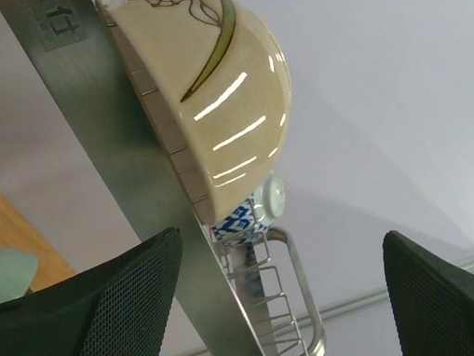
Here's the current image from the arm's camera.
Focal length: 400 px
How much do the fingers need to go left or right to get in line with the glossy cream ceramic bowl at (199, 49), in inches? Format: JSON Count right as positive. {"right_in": -1.1}
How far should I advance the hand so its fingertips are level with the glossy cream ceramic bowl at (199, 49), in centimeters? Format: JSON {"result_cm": 4.5}
